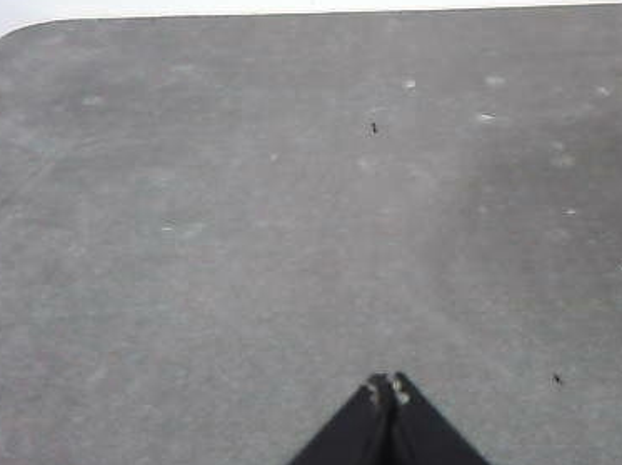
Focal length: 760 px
[request] What's the depth of point (179, 255) in this frame?
[reply] 399 millimetres
[request] What's the depth of point (95, 419) in this frame?
[reply] 305 millimetres
[request] What's the depth of point (105, 125) in this frame?
[reply] 547 millimetres
[request] What's the depth of point (444, 77) in this frame?
[reply] 595 millimetres
[request] What's the depth of point (2, 195) in this frame?
[reply] 467 millimetres
